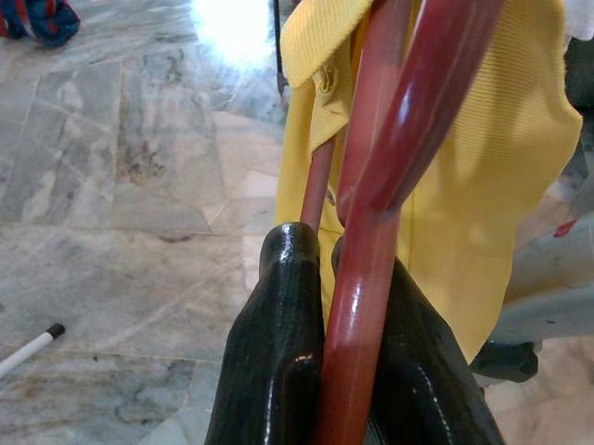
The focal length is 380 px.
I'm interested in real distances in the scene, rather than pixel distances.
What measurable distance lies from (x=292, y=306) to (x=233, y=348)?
0.01 m

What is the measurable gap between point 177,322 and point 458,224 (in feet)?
2.52

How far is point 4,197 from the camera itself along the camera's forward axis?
3.421 ft

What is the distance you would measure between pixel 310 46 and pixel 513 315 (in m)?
0.34

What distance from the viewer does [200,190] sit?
104.7 cm

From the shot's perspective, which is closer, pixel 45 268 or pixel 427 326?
pixel 427 326

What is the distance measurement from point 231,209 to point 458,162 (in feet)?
2.92

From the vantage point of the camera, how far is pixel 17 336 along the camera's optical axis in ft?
2.66

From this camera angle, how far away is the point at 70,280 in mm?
887

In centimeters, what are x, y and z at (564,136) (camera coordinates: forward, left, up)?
(14.5, -10.2, 3.3)

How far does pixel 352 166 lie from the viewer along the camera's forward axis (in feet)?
0.24

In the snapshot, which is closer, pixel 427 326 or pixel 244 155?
pixel 427 326

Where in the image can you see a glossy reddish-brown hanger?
(371, 232)

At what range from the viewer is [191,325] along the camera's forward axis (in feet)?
2.68

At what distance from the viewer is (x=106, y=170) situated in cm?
110.1

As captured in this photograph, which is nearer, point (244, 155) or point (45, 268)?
point (45, 268)

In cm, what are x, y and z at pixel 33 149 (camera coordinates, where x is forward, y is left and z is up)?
(116.4, 83.3, 22.6)

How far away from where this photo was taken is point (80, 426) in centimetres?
70.9
